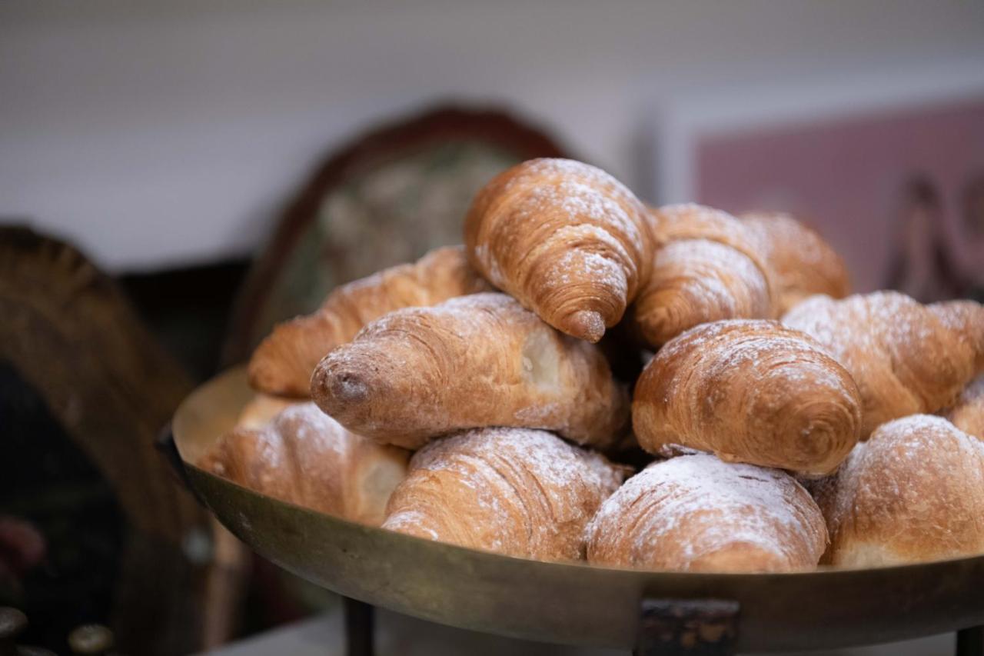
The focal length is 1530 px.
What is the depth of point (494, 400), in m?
0.620
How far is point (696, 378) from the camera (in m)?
0.592
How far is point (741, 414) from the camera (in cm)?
56.6
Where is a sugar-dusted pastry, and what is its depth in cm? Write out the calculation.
Position in the image: (470, 376)
Edge pixels: (317, 371), (624, 388)
Apparent size = √((624 − 317)² + (388 − 371)²) = 307 px
Physical size ≈ 12.5 cm
Depth = focal length × physical size ÷ apparent size = 1530 × 12.5 ÷ 307 = 62.3 cm
